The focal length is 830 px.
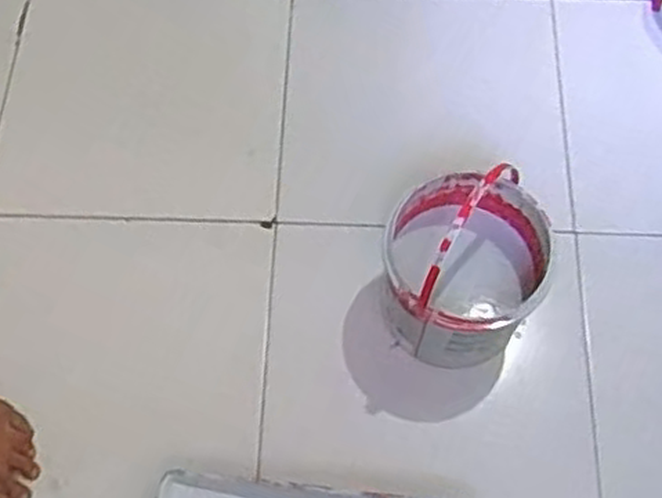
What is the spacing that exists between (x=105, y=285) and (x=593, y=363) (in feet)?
2.140

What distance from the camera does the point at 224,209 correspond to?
112.9cm

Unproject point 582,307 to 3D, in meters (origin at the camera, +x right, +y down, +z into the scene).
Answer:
(0.334, 0.078, 1.091)

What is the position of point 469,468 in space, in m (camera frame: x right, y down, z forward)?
(0.164, 0.259, 0.983)

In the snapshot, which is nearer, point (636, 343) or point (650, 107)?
point (636, 343)

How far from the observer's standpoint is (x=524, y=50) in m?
1.229

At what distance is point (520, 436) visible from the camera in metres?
1.009

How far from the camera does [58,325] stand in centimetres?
109.6

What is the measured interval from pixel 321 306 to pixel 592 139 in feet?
1.864

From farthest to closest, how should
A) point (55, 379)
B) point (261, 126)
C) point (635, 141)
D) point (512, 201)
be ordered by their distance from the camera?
point (635, 141) → point (261, 126) → point (55, 379) → point (512, 201)

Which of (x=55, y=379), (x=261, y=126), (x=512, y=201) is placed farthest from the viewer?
(x=261, y=126)

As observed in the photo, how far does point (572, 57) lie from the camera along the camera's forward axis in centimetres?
133.2

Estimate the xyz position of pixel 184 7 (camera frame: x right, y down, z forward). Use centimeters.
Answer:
(-22.8, -37.6, 128.0)

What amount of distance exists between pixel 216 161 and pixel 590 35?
62.9 cm

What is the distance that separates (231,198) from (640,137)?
2.170 ft

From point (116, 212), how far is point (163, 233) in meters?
0.072

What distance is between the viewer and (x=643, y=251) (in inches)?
43.70

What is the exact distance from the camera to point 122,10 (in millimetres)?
1297

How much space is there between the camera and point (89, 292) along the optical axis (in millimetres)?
1115

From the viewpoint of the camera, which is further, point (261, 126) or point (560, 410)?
point (261, 126)

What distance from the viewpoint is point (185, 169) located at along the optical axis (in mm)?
1174

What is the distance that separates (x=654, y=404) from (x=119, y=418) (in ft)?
2.202

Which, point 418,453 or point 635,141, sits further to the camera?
point 635,141
